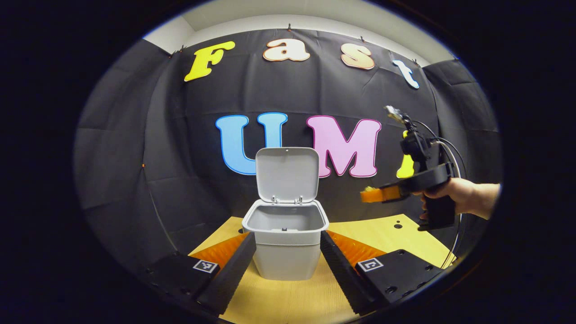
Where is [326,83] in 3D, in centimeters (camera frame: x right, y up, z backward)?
(16.8, 42.6, -53.7)

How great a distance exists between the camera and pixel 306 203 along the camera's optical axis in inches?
18.17

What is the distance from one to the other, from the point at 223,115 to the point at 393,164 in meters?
0.89

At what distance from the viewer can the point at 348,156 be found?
24.15 inches

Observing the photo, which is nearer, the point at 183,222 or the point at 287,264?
the point at 287,264

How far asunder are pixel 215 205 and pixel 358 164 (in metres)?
0.82

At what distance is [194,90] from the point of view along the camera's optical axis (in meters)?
0.54

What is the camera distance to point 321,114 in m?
0.57

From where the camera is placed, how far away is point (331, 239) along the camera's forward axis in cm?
11.9

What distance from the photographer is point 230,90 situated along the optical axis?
0.55 metres

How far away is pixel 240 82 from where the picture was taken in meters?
0.54

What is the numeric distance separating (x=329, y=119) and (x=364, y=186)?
41.9 centimetres

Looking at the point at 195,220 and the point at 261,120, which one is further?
the point at 195,220

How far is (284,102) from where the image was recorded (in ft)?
1.87

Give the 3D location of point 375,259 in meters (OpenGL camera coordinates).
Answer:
(0.059, -0.072, -0.065)

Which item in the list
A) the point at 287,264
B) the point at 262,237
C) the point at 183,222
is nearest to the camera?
the point at 262,237

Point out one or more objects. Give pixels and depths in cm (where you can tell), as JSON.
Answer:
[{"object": "grey bin", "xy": [286, 252], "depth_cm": 28.1}, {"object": "wooden table", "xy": [288, 301]}]

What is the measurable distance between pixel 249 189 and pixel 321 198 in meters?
0.37
